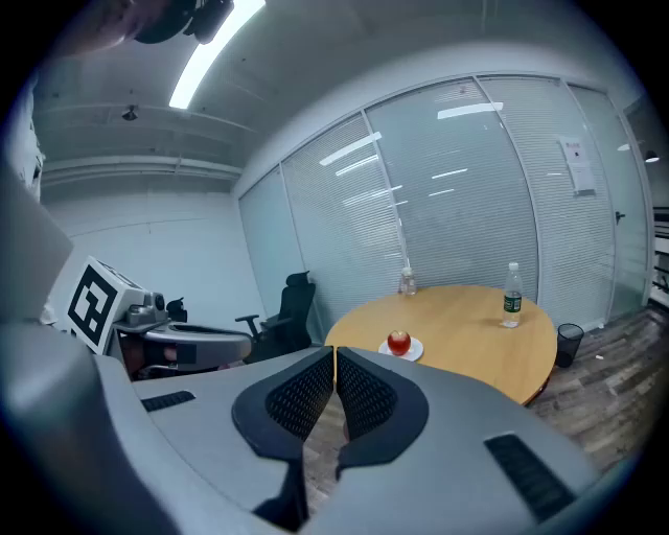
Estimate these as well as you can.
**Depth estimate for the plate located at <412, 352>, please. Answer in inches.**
The plate located at <412, 352> sits 17.5 in from the camera.

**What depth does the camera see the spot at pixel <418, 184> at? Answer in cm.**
The distance from the camera to the spot at pixel <418, 184> is 103.2 cm.

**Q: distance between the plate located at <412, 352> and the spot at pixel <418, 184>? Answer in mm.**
The estimated distance from the spot at pixel <418, 184> to the plate located at <412, 352> is 1143 mm.

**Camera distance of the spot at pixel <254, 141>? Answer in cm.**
From the lens, the spot at pixel <254, 141> is about 178.0 cm away.

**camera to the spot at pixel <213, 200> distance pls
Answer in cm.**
The distance between the lens and the spot at pixel <213, 200> is 194.4 cm.

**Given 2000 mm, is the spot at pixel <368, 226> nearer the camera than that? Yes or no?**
Yes.

